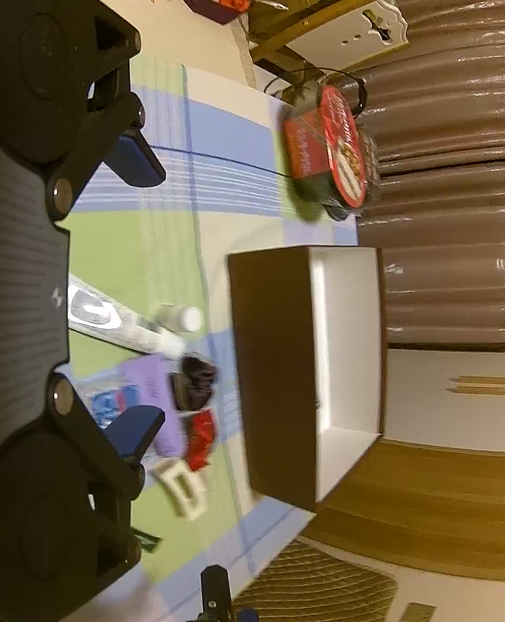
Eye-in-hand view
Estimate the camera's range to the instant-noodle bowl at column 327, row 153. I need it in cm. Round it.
45
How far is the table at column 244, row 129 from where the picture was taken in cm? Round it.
44
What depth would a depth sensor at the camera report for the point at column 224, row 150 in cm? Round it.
41
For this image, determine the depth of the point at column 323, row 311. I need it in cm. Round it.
61
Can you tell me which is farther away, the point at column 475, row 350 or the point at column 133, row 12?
point at column 475, row 350
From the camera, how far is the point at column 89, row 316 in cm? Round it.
27
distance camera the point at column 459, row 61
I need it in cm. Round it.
101
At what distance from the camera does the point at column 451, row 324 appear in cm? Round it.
136
